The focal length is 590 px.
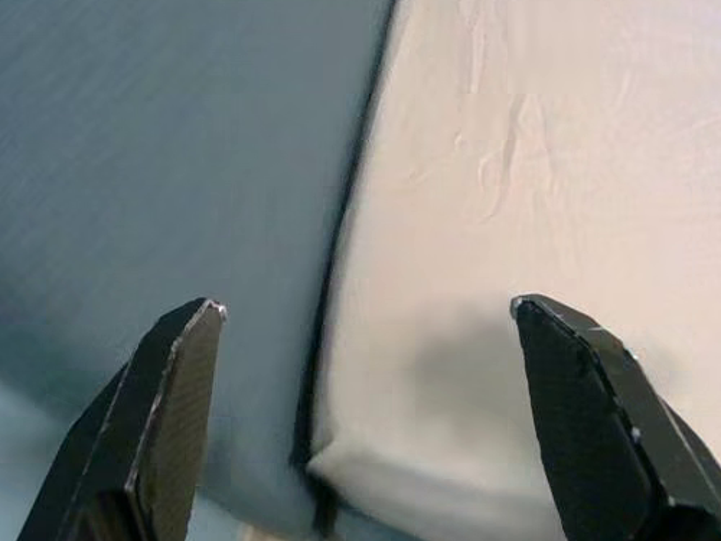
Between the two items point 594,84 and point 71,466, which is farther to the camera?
point 594,84

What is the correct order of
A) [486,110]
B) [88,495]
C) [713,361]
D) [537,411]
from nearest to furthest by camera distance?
[88,495] < [537,411] < [713,361] < [486,110]

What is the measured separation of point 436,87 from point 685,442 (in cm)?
53.9

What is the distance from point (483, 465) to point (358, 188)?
252mm

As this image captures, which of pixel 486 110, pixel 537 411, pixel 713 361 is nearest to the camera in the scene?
pixel 537 411

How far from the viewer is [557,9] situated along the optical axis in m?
0.620

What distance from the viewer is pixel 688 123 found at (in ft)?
1.678

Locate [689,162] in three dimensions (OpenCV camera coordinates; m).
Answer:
(0.269, -0.089, 0.489)

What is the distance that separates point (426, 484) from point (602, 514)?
0.341 m

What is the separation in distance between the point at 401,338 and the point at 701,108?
336 millimetres

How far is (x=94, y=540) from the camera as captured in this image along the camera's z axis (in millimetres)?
67

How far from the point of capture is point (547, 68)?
57.1 cm

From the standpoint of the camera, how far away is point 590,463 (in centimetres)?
8.5

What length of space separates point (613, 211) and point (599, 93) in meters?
0.137

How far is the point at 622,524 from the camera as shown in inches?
3.03

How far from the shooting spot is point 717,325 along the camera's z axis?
0.416 metres

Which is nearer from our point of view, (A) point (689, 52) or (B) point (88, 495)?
(B) point (88, 495)

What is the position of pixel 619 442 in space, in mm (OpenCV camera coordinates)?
(34, 22, 78)

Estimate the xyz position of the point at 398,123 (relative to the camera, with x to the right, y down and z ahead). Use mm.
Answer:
(36, -140, 554)

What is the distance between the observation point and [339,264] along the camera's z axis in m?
0.482

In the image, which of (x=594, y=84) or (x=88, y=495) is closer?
(x=88, y=495)

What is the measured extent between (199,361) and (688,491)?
0.072 meters

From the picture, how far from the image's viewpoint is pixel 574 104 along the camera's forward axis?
0.540 m
